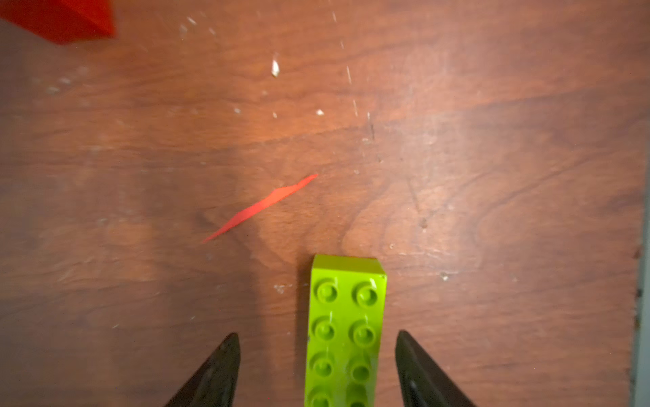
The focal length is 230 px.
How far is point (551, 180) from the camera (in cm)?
10.5
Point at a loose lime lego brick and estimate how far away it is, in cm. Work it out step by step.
Location: (346, 331)
Opposite edges: (307, 330), (381, 334)
Apparent size = √((381 - 307)² + (334 - 330)²) = 74 px
Real size ≈ 3.1 cm
Distance = focal length × real size / apparent size = 230 × 3.1 / 74 = 9.6 cm
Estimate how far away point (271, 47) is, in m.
0.105
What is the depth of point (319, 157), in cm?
11.0
